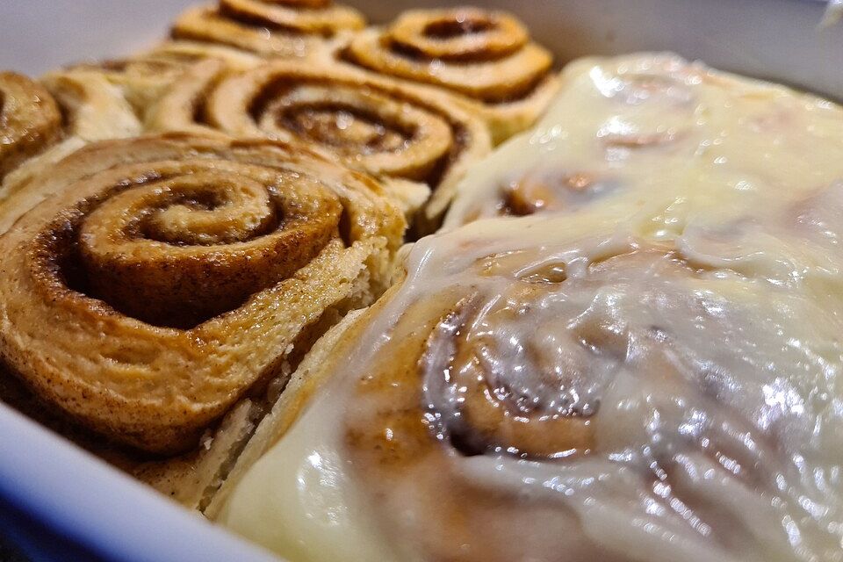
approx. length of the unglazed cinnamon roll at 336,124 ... 9.4 cm
